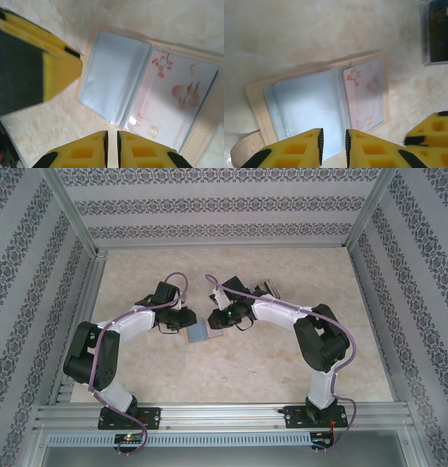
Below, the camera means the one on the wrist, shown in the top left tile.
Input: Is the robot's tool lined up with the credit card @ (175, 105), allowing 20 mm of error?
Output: no
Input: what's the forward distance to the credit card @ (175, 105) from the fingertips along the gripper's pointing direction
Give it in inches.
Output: 1.3
